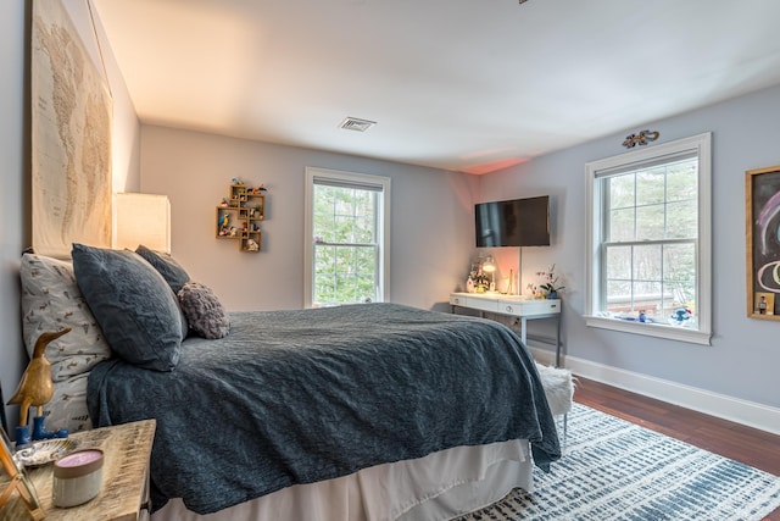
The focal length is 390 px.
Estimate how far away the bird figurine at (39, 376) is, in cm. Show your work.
Opposite edges: (66, 327), (21, 426)
Real span ≈ 24.5 cm
Span in the image = √((66 − 21)² + (426 − 327)²) = 109 px
Depth = focal length × real span / span in the image = 390 × 24.5 / 109 = 87.7 cm
